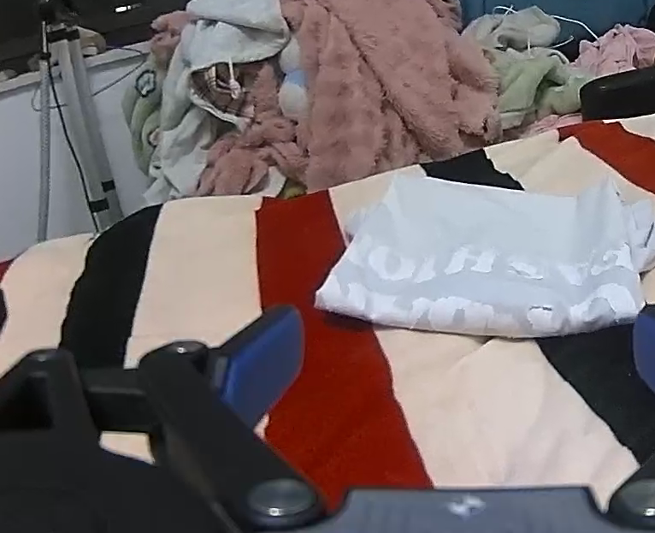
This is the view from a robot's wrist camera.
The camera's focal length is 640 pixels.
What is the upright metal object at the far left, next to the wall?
A tripod or stand
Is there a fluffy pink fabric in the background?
Yes, there is
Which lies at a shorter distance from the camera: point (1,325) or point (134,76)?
point (1,325)
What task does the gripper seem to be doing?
Folding or picking up clothing
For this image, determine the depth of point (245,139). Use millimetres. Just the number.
1299
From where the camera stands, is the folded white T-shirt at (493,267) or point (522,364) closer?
point (522,364)
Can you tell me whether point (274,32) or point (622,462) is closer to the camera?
point (622,462)
